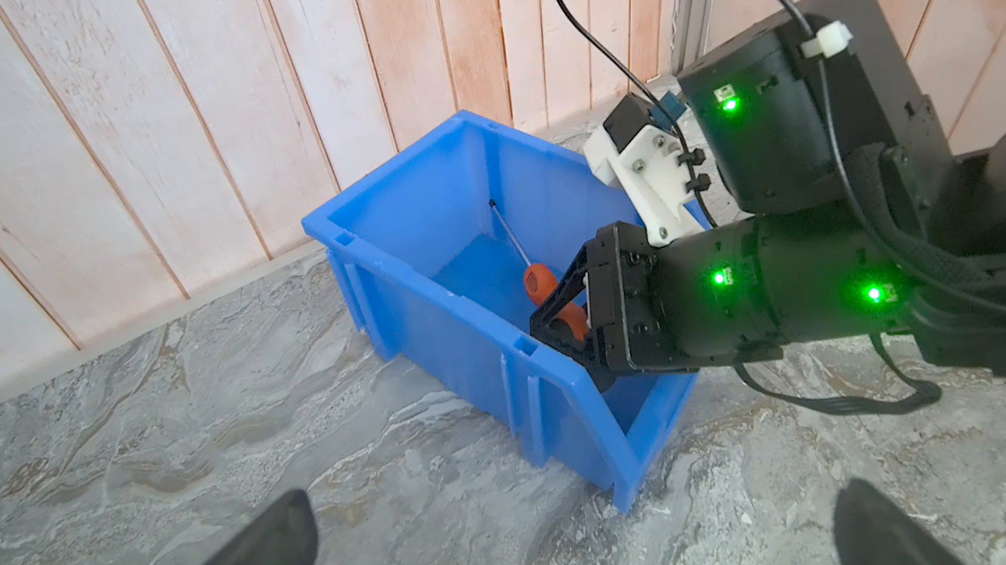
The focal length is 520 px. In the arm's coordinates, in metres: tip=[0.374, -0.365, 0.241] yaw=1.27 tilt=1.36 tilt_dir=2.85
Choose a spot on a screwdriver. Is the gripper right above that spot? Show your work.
Screwdriver: pixel (535, 280)
Where the gripper would land: below the image
Offset right in the image ≈ -0.033 m
Offset up in the image ≈ 0.246 m
Image right, in the arm's axes = (cos(yaw), sin(yaw)) = (cos(1.27), sin(1.27)) = (0.296, 0.955)
Image up, in the arm's axes = (-sin(yaw), cos(yaw)) = (-0.955, 0.296)
Move = offset right × image right + offset up × image up = -0.033 × (0.296, 0.955) + 0.246 × (-0.955, 0.296) = (-0.245, 0.041) m
Target = tip + move = (0.374, -0.365) + (-0.245, 0.041) = (0.129, -0.324) m
Length of the move = √((-0.245)² + 0.041²) = 0.248 m
Lined up (within 0.02 m)? 0.248 ≥ 0.02, so no
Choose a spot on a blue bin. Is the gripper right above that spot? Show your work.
Blue bin: pixel (436, 256)
Where the gripper would land: below the image
Offset right in the image ≈ -0.118 m
Offset up in the image ≈ 0.280 m
Image right, in the arm's axes = (cos(yaw), sin(yaw)) = (cos(1.27), sin(1.27)) = (0.296, 0.955)
Image up, in the arm's axes = (-sin(yaw), cos(yaw)) = (-0.955, 0.296)
Move = offset right × image right + offset up × image up = -0.118 × (0.296, 0.955) + 0.280 × (-0.955, 0.296) = (-0.302, -0.030) m
Target = tip + move = (0.374, -0.365) + (-0.302, -0.030) = (0.072, -0.395) m
Length of the move = √((-0.302)² + (-0.030)²) = 0.303 m
Lined up (within 0.02 m)? 0.303 ≥ 0.02, so no
